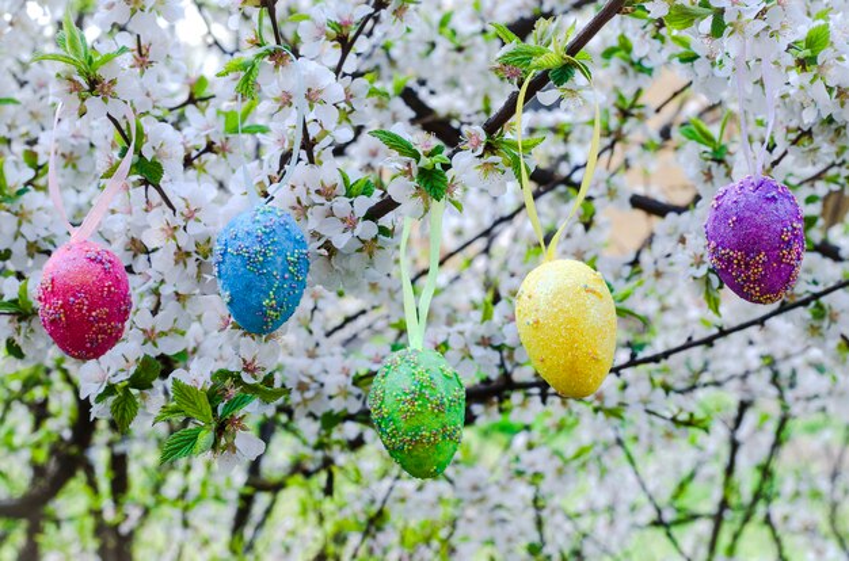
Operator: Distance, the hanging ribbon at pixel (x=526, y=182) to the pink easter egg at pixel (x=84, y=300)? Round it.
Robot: 20 centimeters
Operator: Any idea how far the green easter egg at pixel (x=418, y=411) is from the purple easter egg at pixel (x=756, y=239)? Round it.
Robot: 16 centimeters
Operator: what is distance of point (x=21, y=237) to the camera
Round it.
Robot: 73 centimeters
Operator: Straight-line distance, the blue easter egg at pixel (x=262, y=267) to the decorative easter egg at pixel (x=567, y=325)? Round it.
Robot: 13 centimeters
